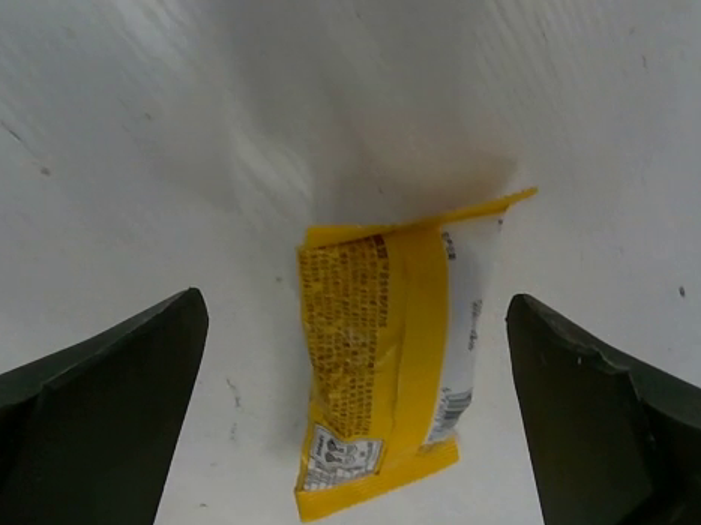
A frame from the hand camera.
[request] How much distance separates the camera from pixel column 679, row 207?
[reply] about 17.1cm
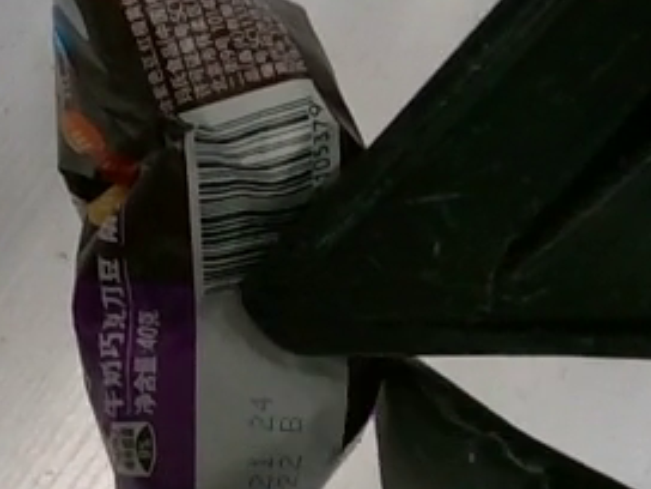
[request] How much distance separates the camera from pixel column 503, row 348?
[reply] about 11.9cm
